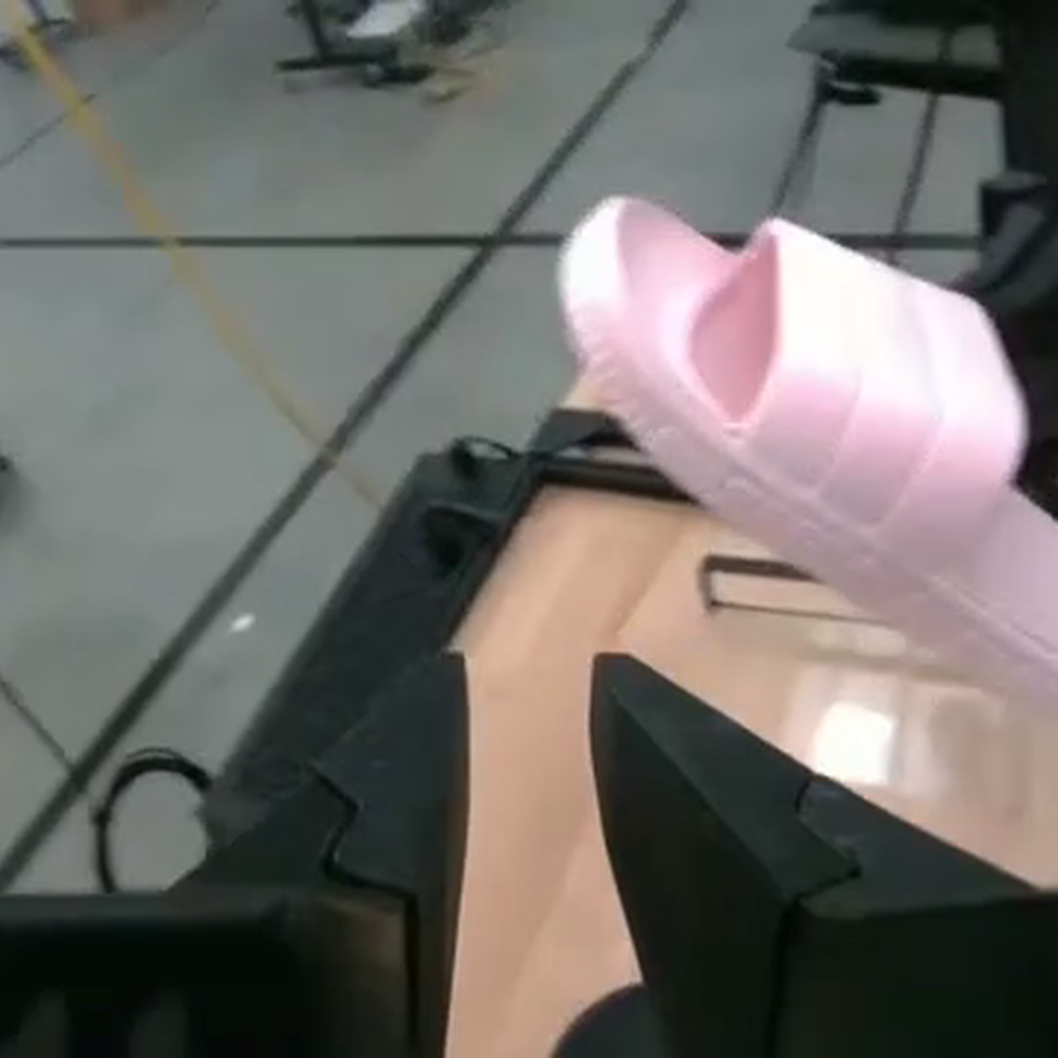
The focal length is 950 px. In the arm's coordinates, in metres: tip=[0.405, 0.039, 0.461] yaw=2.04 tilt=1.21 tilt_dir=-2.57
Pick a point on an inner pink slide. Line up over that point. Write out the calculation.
Inner pink slide: at (797, 368)
Going straight down, the gripper lands: below the picture
Error right in the picture ≈ 0.067 m
Error up in the picture ≈ 0.145 m
Picture right, in the arm's axes = (cos(yaw), sin(yaw)) = (cos(2.04), sin(2.04)) = (-0.452, 0.892)
Picture up, in the arm's axes = (-sin(yaw), cos(yaw)) = (-0.892, -0.452)
Move = error right * picture right + error up * picture up = 0.067 * (-0.452, 0.892) + 0.145 * (-0.892, -0.452) = (-0.160, -0.006) m
New position = tip + move = (0.405, 0.039) + (-0.160, -0.006) = (0.245, 0.033) m
Distance to move = sqrt((-0.160)^2 + (-0.006)^2) = 0.160 m
Already lined up (within 0.02 m)? 0.160 >= 0.02, so no
